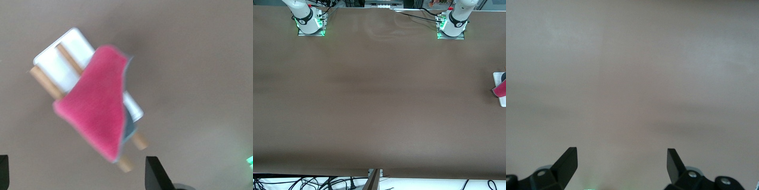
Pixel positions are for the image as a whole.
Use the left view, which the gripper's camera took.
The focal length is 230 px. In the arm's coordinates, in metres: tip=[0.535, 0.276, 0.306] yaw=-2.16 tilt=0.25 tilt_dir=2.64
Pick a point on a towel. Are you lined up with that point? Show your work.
Towel: pixel (101, 106)
Spot straight below the gripper: (82, 71)
Error right in the picture ≈ 0.026 m
Error up in the picture ≈ -0.038 m
Picture right, in the arm's axes = (cos(yaw), sin(yaw)) = (cos(-2.16), sin(-2.16)) = (-0.556, -0.831)
Picture up, in the arm's axes = (-sin(yaw), cos(yaw)) = (0.831, -0.556)
Move = error right · picture right + error up · picture up = 0.026 · (-0.556, -0.831) + (-0.038) · (0.831, -0.556) = (-0.046, 0.000) m
New position = tip + move = (0.535, 0.276) + (-0.046, 0.000) = (0.489, 0.276) m
Distance to move = √((-0.046)² + 0.000²) = 0.046 m
Lined up (within 0.02 m)? 0.046 ≥ 0.02, so no
